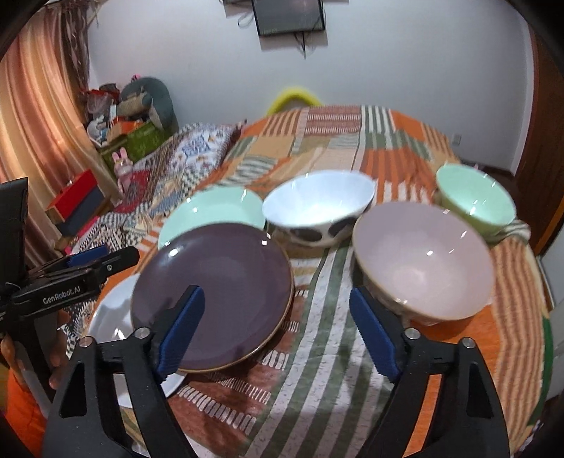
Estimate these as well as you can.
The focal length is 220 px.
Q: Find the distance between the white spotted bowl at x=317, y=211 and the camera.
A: The depth is 30.7 cm.
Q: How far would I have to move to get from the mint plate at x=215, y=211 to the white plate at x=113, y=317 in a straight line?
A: 24.7 cm
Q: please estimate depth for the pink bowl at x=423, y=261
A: About 20.4 cm.
